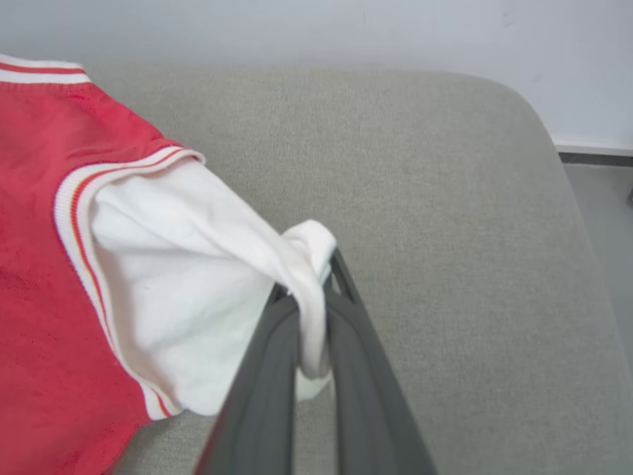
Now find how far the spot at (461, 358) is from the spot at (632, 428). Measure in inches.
~5.5 inches
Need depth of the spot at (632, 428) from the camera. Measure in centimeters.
~22.7 centimeters
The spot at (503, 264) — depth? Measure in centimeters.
~26.5 centimeters
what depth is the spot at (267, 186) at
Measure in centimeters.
~27.4 centimeters
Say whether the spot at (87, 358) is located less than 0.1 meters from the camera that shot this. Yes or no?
No
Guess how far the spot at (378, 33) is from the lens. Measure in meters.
~0.482 meters
